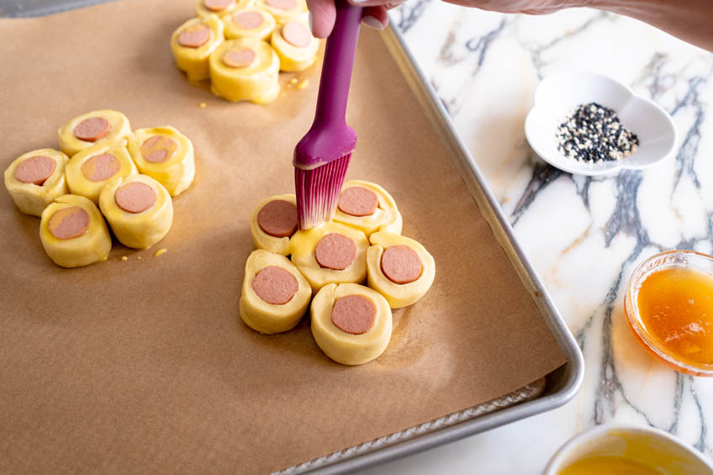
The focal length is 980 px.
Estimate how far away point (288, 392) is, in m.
0.497
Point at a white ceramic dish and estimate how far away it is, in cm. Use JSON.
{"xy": [610, 97], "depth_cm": 61.3}
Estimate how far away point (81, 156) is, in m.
0.568
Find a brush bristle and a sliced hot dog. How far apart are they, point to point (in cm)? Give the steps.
Brush bristle: at (319, 192), depth ≈ 52.2 cm
Sliced hot dog: at (354, 314), depth ≈ 50.7 cm
Gap across the image ≈ 6.7 cm
Depth gap = 52.2 - 50.7 = 1.5 cm
Total distance = √(gap across the image² + depth gap²) = √(6.7² + 1.5²) = 6.9 cm
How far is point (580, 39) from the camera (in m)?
0.676
